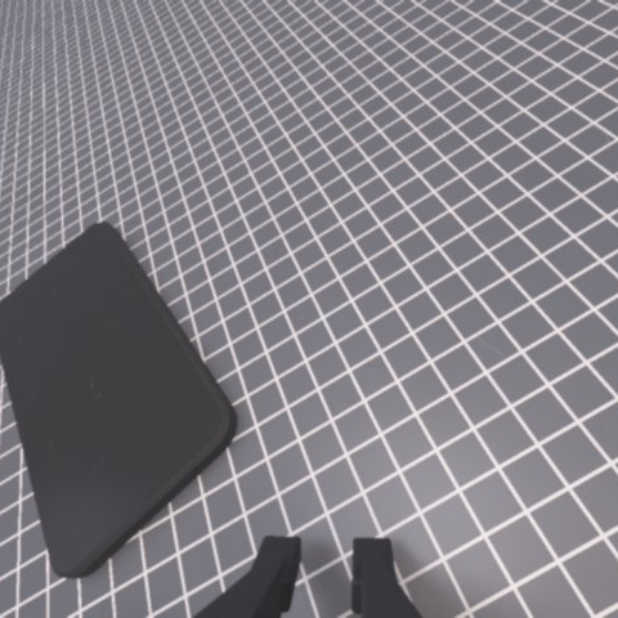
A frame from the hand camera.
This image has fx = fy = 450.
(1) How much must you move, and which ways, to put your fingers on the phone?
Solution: 8.8 cm left, 2.9 cm up, 5.3 cm forward
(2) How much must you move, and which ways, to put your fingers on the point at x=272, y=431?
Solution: 2.0 cm left, 2.2 cm up, 3.2 cm forward
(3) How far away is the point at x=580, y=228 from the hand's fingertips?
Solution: roughly 12.5 cm
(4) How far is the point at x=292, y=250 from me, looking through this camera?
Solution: roughly 18.9 cm
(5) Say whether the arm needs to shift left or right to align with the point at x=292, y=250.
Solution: left
